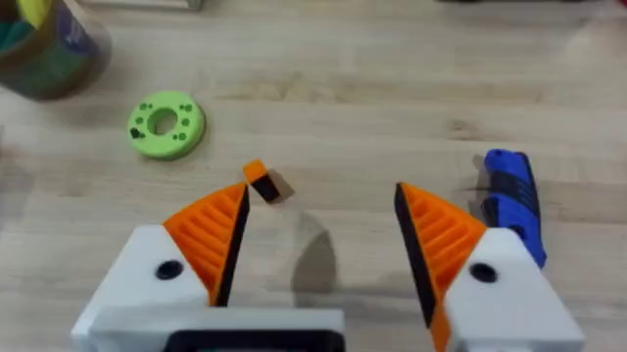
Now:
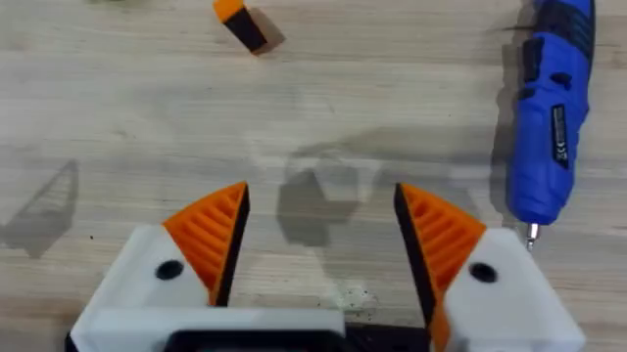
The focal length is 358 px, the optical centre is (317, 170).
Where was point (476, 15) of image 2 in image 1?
[445, 178]
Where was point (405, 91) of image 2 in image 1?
[392, 236]
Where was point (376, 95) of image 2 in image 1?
[369, 239]
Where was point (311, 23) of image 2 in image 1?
[315, 181]
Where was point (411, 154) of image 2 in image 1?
[402, 291]
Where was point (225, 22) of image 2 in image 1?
[252, 182]
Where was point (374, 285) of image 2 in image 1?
out of view
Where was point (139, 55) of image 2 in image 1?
[174, 202]
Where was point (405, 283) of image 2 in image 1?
out of view
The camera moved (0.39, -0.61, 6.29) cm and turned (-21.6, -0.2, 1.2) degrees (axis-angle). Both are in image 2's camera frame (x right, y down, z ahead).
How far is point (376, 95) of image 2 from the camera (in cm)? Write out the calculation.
In image 1: (369, 239)
Lens distortion: small
Without the rotation = (369, 239) rotated by (21.6, 0.2, -1.2) degrees = (370, 101)
Shift in x = 370 − 376 = -6 px, too small to triangulate
Depth ≈ 32.8 cm
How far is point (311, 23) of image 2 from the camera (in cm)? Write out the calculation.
In image 1: (315, 181)
Lens distortion: small
Without the rotation = (315, 181) rotated by (21.6, 0.2, -1.2) degrees = (315, 41)
Shift in y = 41 − 23 = 18 px
Pixels from centre = 41 − 170 = -129 px
Depth = (focal length × move down − pixels from centre × move ahead) / shift = (358 × (-0.61) − (-129) × 6.29) / 18 = (-218.38 − (-811.41)) / 18 = 593.03 / 18 = 32.9 cm
